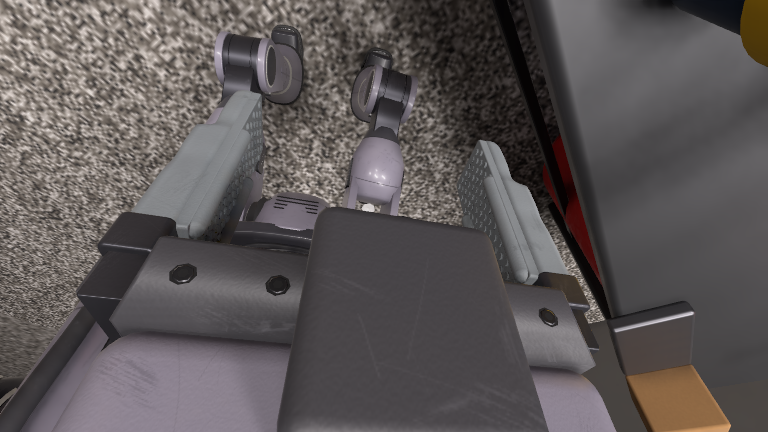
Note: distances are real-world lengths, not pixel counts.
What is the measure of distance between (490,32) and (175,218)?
121.0 cm

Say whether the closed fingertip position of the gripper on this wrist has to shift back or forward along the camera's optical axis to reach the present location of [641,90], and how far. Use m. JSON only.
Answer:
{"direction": "forward", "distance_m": 0.184}

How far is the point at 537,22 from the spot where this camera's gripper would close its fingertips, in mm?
251

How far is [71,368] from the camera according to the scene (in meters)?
0.280

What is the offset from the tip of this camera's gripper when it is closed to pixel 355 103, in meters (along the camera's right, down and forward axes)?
(-0.081, -0.311, 0.873)

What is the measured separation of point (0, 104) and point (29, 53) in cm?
29.3

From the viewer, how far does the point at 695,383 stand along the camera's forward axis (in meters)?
0.805

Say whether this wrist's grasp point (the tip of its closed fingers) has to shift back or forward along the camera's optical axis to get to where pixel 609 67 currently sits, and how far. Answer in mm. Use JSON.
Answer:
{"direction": "forward", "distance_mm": 167}

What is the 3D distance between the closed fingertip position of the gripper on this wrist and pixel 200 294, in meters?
0.107

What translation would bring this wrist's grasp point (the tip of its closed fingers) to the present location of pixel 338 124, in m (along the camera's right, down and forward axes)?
(-0.168, -0.319, 1.139)

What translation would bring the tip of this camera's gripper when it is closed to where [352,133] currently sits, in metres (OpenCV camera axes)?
(-0.117, -0.291, 1.167)

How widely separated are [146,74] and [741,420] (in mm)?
3216

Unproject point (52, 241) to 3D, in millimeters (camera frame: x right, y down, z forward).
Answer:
(-1728, 133, 1753)

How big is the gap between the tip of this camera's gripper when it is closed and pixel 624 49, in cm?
30.1

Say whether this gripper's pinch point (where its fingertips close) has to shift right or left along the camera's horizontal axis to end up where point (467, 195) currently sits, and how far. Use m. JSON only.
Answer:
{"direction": "right", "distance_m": 0.045}

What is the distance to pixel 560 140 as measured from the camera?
1289mm

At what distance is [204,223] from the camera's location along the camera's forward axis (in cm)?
8.8

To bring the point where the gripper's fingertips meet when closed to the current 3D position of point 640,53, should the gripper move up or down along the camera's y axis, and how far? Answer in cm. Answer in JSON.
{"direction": "up", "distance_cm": 11.8}

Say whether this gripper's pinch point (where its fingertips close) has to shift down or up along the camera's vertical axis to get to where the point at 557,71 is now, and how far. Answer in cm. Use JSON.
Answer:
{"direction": "up", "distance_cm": 10.8}

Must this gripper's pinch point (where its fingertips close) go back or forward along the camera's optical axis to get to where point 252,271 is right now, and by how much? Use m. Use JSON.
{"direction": "back", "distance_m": 0.086}
